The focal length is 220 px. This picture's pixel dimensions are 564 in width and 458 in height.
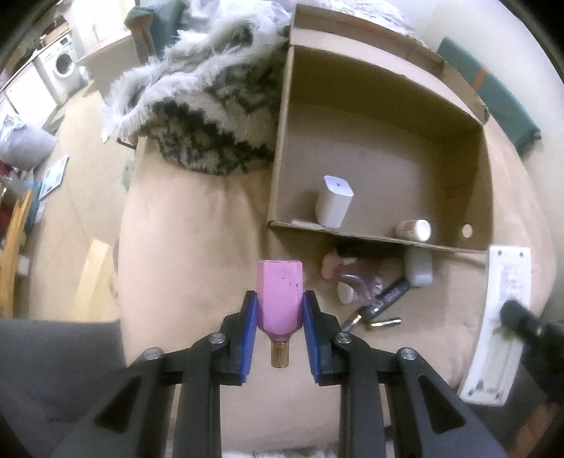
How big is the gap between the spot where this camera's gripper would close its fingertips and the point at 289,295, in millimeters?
19

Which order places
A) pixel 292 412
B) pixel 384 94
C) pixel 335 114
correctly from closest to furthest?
pixel 292 412, pixel 384 94, pixel 335 114

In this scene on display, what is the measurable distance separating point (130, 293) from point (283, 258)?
0.186m

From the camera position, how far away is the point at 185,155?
253mm

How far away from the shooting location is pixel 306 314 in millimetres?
101

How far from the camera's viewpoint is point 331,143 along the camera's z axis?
0.261m

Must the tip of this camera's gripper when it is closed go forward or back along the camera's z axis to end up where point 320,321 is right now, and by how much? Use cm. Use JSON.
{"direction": "back", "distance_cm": 3.9}

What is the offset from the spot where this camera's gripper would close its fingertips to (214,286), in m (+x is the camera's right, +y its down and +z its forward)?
(-0.069, 0.015, 0.089)

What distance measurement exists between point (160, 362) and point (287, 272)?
0.079 metres

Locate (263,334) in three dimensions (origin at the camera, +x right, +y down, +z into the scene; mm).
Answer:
(-17, 97, 207)

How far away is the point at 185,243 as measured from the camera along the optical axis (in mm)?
232

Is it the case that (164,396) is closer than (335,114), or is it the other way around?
(164,396)

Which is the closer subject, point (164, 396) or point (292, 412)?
point (164, 396)

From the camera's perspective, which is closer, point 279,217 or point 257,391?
point 257,391

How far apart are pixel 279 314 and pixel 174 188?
0.742 feet

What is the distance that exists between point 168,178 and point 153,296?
156 millimetres

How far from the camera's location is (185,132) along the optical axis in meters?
0.235

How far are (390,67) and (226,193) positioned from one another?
25.4 cm

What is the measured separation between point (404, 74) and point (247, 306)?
28.0cm

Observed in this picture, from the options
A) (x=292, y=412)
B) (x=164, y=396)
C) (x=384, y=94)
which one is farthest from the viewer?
(x=384, y=94)

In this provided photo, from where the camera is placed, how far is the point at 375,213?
0.263 meters

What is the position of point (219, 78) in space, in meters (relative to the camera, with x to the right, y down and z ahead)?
(-0.072, -0.193, 0.201)

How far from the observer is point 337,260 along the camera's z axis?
8.76 inches

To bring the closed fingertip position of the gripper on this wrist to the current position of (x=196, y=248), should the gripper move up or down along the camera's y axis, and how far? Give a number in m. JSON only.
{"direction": "up", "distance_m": 0.024}

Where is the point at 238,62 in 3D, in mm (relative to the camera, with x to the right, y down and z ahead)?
(-50, -217, 197)

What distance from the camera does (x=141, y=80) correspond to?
22.3 centimetres

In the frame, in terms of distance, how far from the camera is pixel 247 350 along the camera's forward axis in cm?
7.7
